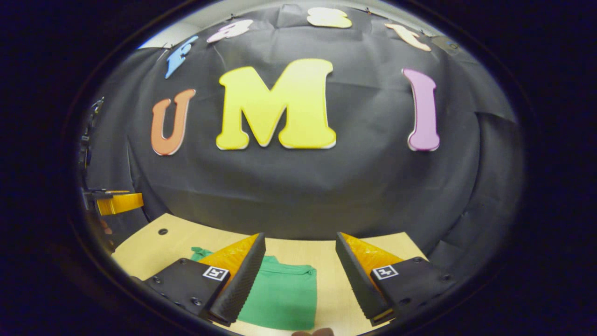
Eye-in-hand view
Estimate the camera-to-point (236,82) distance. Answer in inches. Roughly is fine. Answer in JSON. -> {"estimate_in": 14}
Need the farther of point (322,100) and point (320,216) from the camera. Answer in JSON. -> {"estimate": "point (320,216)"}
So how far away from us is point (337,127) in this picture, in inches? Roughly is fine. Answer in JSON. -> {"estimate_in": 14}
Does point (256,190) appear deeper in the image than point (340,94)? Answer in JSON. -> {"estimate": true}
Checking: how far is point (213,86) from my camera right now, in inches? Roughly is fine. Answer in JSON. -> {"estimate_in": 14}
